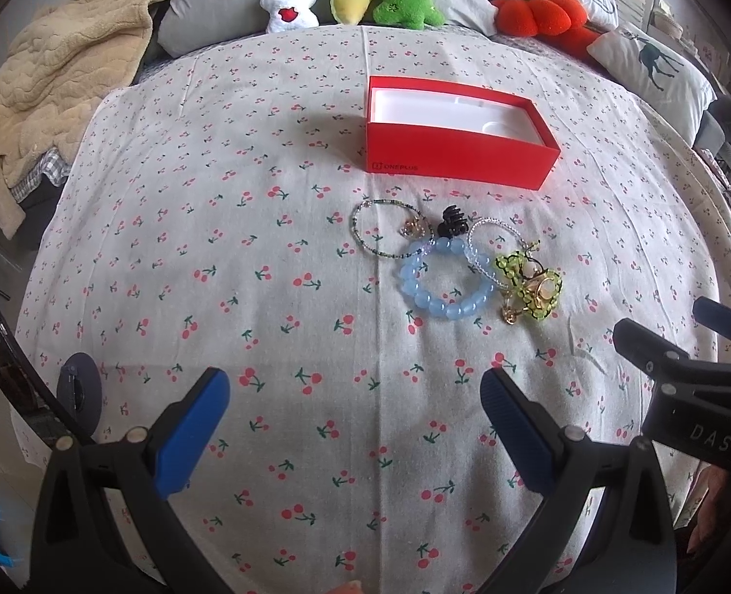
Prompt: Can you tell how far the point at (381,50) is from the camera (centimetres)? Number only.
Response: 34.4

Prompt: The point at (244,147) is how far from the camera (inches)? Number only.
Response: 10.5

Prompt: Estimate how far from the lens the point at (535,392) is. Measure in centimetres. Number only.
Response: 16.1

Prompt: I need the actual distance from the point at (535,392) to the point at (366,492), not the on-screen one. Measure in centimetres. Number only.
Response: 11.8

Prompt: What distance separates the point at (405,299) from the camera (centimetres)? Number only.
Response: 19.6

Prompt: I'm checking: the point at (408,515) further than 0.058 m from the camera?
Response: Yep.

